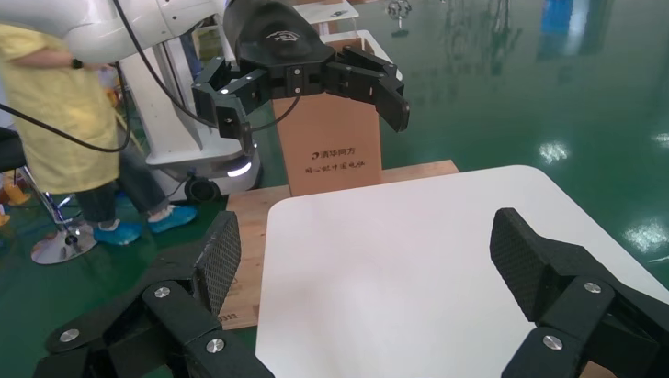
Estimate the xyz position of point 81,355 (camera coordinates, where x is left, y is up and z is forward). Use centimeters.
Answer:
(5.2, -3.4, 8.1)

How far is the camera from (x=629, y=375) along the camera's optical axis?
0.306 feet

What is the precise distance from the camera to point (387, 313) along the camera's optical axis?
60.5cm

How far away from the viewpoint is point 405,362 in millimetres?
531

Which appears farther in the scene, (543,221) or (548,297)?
(543,221)

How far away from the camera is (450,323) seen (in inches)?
22.69

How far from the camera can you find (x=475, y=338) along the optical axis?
550mm

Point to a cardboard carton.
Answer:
[333,130]

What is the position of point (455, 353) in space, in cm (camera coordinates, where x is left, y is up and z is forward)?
(-16.4, -22.4, 53.3)

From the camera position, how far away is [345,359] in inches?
21.40

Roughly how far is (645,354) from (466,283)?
1.893 feet

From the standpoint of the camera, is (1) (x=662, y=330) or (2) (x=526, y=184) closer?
(1) (x=662, y=330)

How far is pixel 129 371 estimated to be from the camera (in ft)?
0.308

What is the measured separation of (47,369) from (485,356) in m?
0.548

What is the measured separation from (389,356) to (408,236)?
0.862 ft

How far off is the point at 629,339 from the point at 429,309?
53.8 cm

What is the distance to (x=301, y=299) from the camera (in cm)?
65.1
